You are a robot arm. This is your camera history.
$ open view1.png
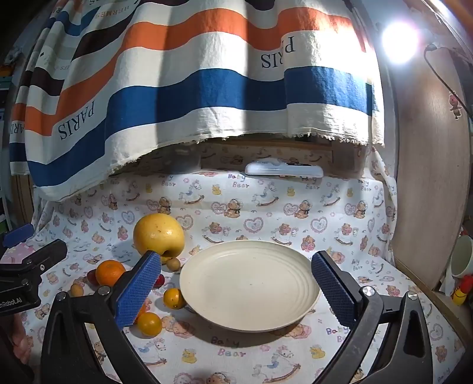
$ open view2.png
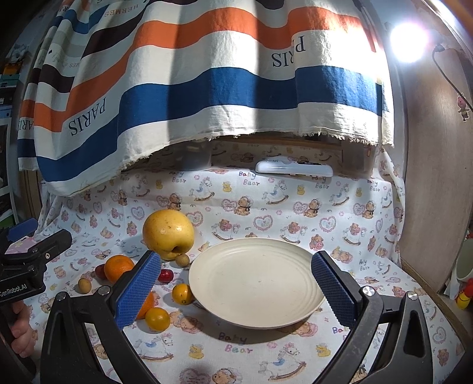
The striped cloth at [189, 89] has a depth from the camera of 25.3 cm.
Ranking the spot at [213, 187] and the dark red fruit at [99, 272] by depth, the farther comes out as the spot at [213, 187].
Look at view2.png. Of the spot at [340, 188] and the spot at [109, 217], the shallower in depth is the spot at [340, 188].
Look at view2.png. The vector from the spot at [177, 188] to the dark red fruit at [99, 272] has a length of 20.8 cm.
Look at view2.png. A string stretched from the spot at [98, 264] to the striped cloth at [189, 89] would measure 35.1 cm.
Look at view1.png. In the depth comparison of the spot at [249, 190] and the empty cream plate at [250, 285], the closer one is the empty cream plate at [250, 285].
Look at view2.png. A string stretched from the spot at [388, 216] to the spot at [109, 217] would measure 65.5 cm.
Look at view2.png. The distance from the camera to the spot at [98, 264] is 24.6 cm.
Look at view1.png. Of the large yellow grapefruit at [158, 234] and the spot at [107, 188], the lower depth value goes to the large yellow grapefruit at [158, 234].
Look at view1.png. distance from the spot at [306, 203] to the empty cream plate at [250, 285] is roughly 18.2 cm
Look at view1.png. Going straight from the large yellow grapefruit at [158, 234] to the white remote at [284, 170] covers 22.9 cm.
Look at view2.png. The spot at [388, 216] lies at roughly 30.4 cm from the camera.
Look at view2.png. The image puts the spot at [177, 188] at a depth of 32.7 cm.
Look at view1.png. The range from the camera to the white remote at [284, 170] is 30.1 cm.
